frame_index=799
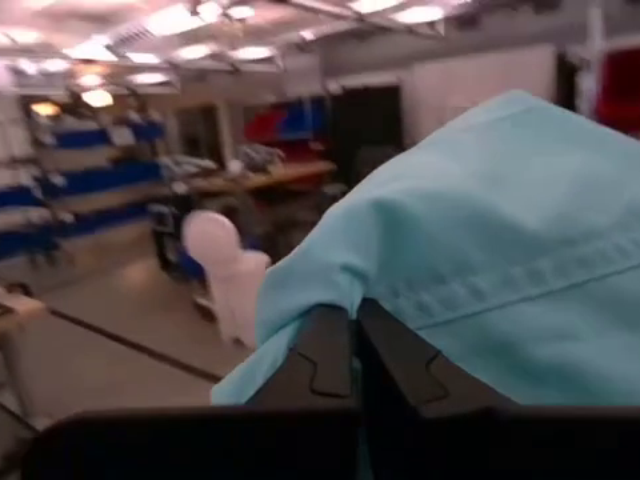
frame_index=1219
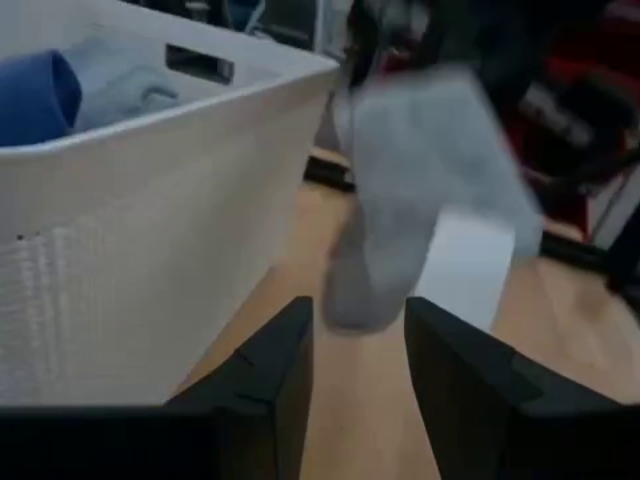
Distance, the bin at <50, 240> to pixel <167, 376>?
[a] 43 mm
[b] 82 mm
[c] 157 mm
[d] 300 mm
c
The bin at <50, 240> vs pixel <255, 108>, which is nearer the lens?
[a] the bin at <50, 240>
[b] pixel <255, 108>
a
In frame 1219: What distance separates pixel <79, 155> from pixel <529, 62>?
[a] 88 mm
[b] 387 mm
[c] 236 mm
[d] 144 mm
c
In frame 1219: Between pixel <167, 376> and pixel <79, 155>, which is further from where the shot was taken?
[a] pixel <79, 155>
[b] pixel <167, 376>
b
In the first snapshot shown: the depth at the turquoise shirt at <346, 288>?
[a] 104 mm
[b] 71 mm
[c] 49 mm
a
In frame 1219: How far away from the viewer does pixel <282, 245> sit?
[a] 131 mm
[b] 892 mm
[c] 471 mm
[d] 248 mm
c
